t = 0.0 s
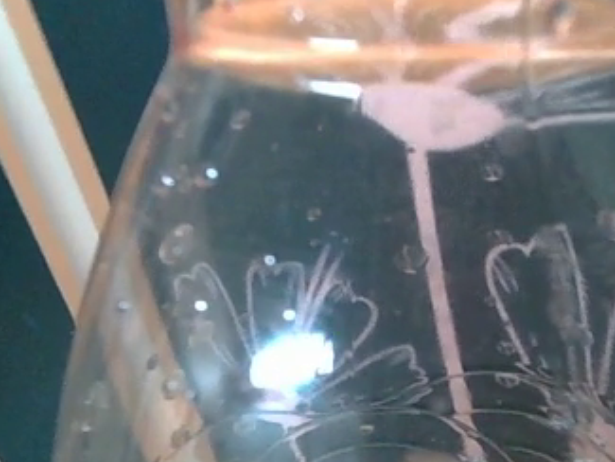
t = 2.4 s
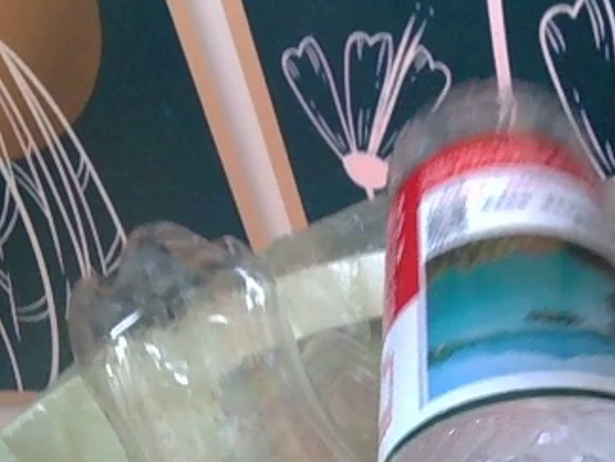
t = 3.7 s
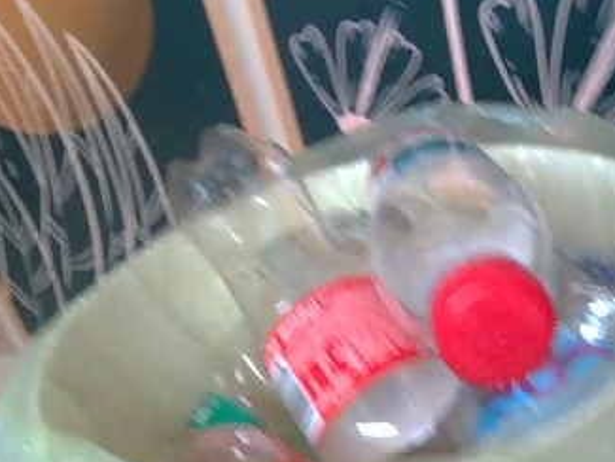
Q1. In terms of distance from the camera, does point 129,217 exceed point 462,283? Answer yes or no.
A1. yes

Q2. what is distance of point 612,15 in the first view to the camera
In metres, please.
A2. 0.158

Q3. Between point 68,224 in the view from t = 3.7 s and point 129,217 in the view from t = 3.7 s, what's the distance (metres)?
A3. 0.065

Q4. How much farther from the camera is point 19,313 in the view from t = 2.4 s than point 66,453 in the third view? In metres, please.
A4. 0.366

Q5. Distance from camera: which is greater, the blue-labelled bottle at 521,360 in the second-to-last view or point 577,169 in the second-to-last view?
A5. point 577,169 in the second-to-last view

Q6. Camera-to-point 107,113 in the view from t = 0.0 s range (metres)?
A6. 0.299

